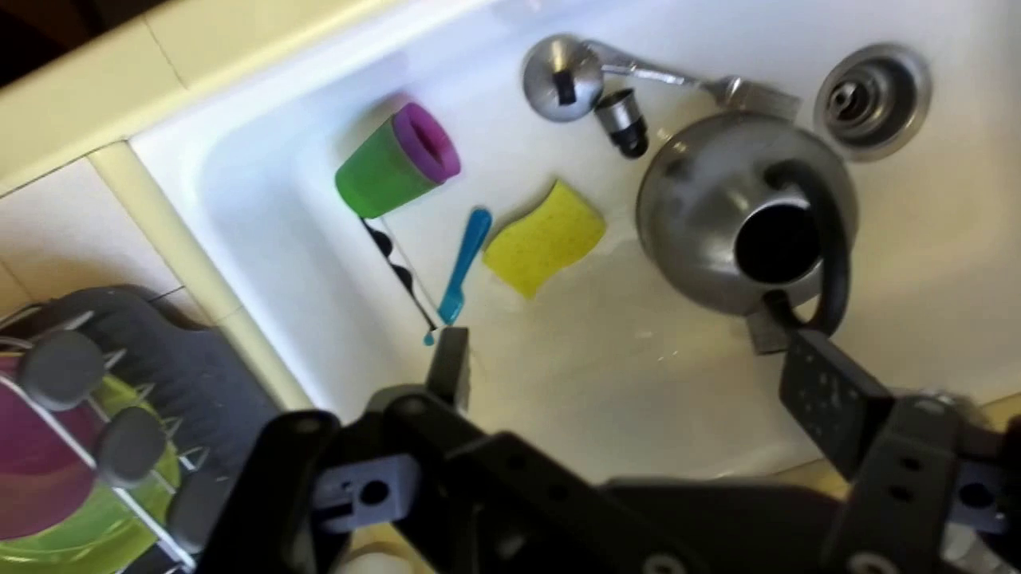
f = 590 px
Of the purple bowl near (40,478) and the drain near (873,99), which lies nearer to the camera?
The purple bowl
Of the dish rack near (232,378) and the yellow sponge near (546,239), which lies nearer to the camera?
The dish rack
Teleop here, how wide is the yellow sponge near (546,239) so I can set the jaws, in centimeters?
6.9 centimeters
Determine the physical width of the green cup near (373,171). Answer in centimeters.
6.5 centimeters
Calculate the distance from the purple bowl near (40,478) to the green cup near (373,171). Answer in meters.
0.330 meters
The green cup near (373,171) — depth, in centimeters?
50.7 centimeters
